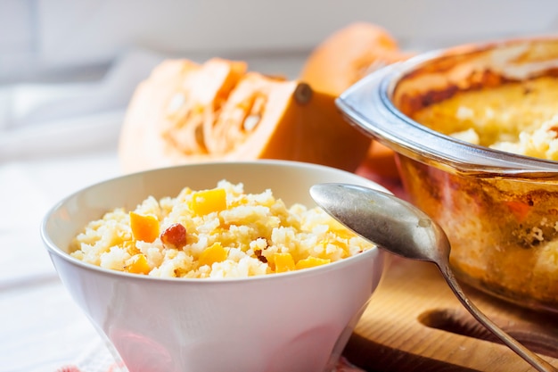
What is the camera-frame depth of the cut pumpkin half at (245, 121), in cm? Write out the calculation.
Edge pixels: (119, 142), (370, 140)
True size across the line of sight ≈ 14.7 cm
Apparent size = √((370 − 119)² + (142 − 140)²) = 251 px
Focal length ≈ 1190 px
Distance from the camera = focal length × true size / apparent size = 1190 × 14.7 / 251 = 69.7 cm
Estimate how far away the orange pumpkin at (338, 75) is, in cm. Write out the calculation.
Edge pixels: (369, 23), (370, 171)
True size across the line of sight ≈ 11.3 cm
Apparent size = √((370 − 369)² + (171 − 23)²) = 148 px
Distance from the camera = focal length × true size / apparent size = 1190 × 11.3 / 148 = 90.9 cm
